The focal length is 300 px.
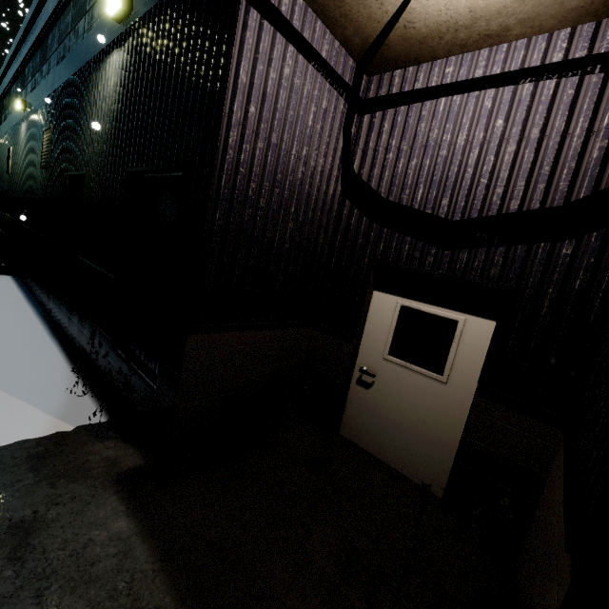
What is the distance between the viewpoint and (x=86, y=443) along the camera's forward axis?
11.1 ft

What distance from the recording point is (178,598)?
2.04m

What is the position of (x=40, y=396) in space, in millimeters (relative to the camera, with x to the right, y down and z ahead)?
(-3614, 1257, 4168)

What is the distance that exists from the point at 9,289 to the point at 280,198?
957cm

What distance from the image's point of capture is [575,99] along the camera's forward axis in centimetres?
272

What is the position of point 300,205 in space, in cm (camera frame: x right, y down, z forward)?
(-5, -123, 376)

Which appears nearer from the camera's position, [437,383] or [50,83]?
[437,383]

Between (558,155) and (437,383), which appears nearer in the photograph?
(558,155)

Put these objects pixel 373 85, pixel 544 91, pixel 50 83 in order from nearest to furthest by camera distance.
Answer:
1. pixel 544 91
2. pixel 373 85
3. pixel 50 83

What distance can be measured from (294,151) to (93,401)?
430 cm

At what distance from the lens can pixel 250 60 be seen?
9.25ft

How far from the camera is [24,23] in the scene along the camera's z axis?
31.2 ft

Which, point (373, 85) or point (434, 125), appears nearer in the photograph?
point (434, 125)

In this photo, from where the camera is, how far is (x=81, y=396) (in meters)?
4.35

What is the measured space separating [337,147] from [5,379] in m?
5.69

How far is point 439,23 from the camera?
9.84 feet

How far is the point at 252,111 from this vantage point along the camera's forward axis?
9.73 ft

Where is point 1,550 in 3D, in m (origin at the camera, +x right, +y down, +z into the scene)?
(-2.08, 1.69, 2.09)

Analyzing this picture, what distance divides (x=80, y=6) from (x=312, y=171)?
7271mm

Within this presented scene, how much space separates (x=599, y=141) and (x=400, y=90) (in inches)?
85.7

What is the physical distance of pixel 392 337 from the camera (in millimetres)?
3945

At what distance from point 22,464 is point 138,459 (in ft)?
3.32

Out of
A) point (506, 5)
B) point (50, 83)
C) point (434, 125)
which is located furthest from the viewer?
point (50, 83)
